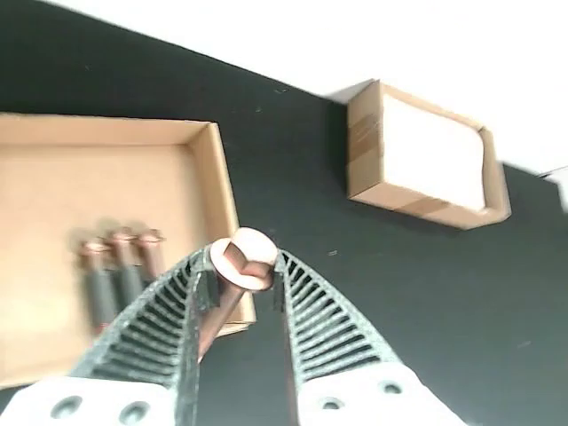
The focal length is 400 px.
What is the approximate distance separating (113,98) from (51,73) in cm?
4.3

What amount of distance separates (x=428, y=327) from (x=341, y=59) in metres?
0.272

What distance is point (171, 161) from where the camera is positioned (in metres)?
0.309

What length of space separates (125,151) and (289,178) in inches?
5.58

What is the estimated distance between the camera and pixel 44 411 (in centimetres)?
6.9

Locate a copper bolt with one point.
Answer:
[244, 257]

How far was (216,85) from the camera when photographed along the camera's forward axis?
35.7cm

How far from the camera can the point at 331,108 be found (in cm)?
42.2

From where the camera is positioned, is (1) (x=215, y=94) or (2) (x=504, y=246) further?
(2) (x=504, y=246)

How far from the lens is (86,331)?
0.838 feet

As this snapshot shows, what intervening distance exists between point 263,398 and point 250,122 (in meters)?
0.226

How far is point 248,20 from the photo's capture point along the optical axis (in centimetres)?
33.0

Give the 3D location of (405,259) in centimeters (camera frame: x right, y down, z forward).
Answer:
(13.0, 5.4, 40.9)

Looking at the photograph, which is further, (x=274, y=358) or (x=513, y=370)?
(x=513, y=370)

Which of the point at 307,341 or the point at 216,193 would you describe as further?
the point at 216,193

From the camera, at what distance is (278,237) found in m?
0.344

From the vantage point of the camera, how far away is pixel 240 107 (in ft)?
1.187

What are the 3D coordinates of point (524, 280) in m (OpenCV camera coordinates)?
(0.304, 0.091, 0.499)
